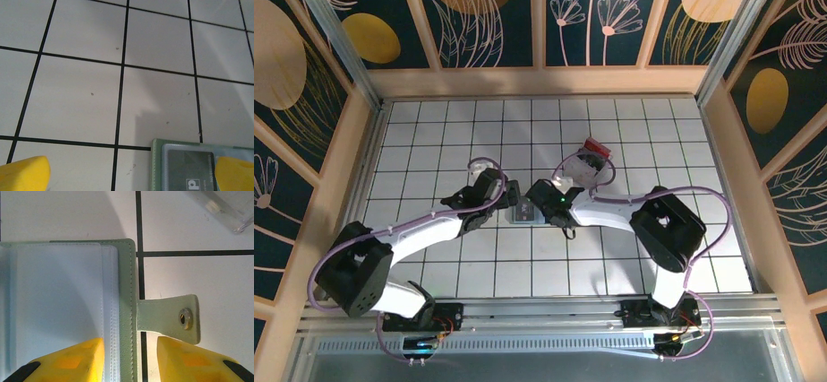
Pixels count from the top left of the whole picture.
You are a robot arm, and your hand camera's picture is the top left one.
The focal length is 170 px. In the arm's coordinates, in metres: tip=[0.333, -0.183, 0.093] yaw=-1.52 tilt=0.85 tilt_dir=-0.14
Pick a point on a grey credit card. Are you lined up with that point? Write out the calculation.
Grey credit card: pixel (188, 180)
Spot straight below the gripper: (113, 166)
Gap right in the image ≈ 0.075 m
Gap up in the image ≈ -0.013 m
Image right, in the arm's axes = (cos(yaw), sin(yaw)) = (cos(-1.52), sin(-1.52)) = (0.051, -0.999)
Image up, in the arm's axes = (-sin(yaw), cos(yaw)) = (0.999, 0.051)
Move = gap right * image right + gap up * image up = 0.075 * (0.051, -0.999) + (-0.013) * (0.999, 0.051) = (-0.009, -0.076) m
Goal = tip + move = (0.333, -0.183) + (-0.009, -0.076) = (0.324, -0.259) m
Length of the move = sqrt((-0.009)^2 + (-0.076)^2) = 0.077 m
Lined up (within 0.02 m)? 0.077 >= 0.02, so no
